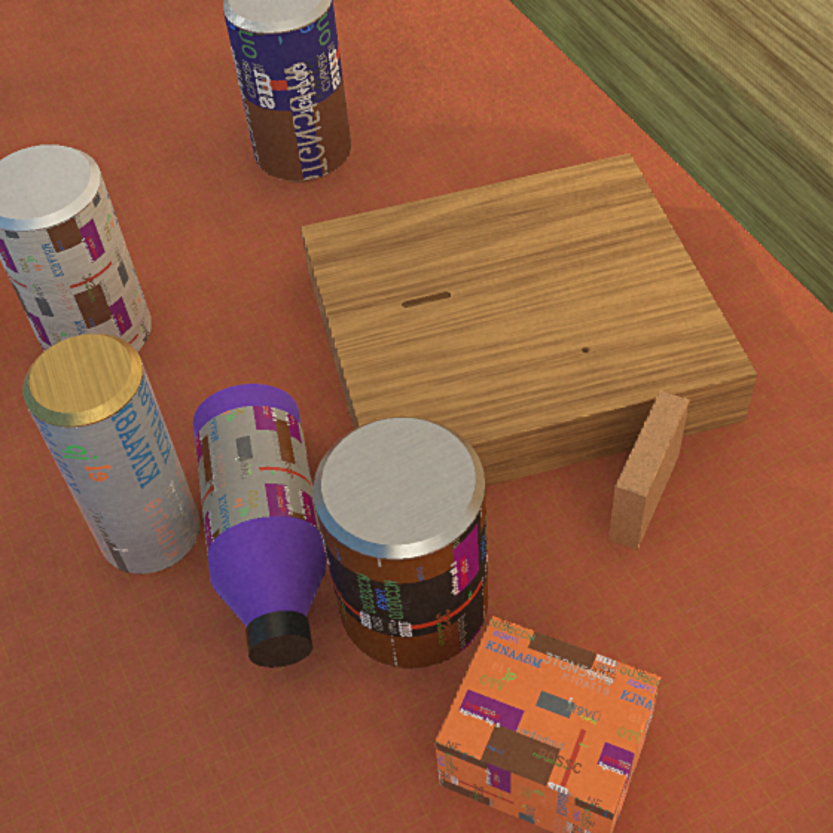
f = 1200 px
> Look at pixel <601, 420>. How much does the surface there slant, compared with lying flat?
89 degrees.
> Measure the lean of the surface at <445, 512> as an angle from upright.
90 degrees.
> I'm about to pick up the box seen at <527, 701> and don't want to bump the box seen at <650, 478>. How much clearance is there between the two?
9 centimetres.
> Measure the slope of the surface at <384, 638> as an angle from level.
90 degrees.
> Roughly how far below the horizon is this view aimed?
52 degrees.
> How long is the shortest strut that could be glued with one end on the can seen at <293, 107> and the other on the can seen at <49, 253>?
13 centimetres.
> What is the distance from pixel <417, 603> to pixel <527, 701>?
6 centimetres.
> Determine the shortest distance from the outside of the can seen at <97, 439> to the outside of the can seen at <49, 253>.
9 centimetres.
